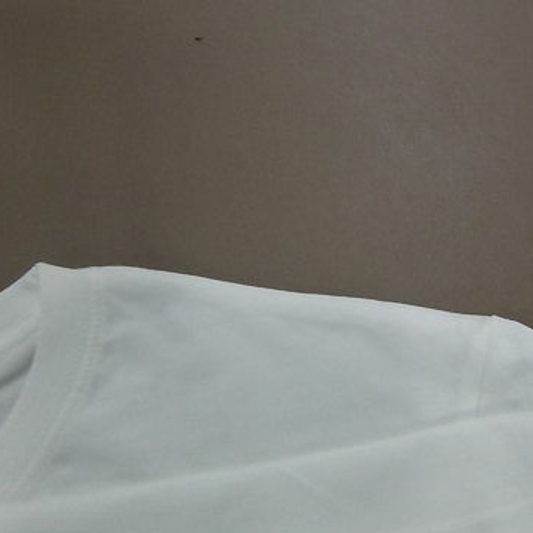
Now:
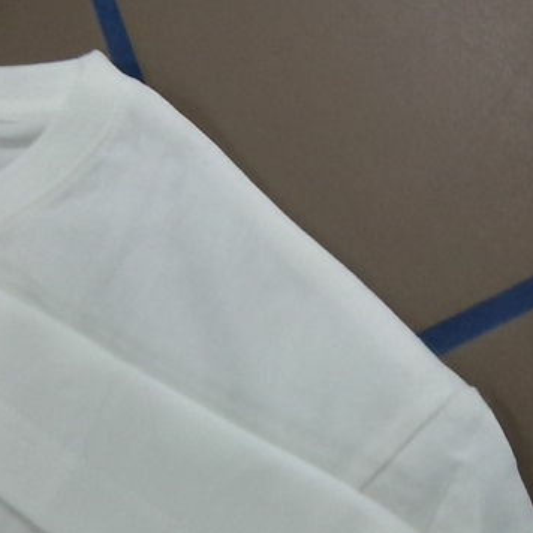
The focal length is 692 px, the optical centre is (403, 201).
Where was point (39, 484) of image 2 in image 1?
out of view
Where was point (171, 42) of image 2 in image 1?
out of view
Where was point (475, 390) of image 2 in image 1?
moved
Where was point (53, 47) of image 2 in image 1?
out of view
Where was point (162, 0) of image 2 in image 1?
out of view
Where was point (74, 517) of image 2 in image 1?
out of view
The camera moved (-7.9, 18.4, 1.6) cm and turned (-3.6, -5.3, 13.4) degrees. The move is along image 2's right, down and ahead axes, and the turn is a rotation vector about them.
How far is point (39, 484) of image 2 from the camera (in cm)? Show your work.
Same point in image 1: out of view, so can't triangulate
Depth ≈ 22.6 cm
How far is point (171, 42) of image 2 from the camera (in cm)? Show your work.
Same point in image 1: out of view, so can't triangulate
Depth ≈ 29.1 cm
